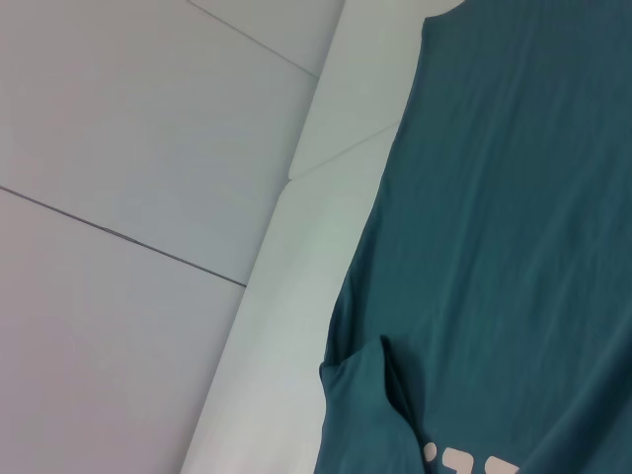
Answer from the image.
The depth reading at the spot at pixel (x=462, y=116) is 56.2 cm.
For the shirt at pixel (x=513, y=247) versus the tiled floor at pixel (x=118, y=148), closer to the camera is the shirt.
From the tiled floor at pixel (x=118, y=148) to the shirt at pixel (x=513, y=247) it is 70.9 cm.
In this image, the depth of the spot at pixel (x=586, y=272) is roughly 35.7 cm.
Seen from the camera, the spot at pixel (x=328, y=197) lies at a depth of 80.7 cm.
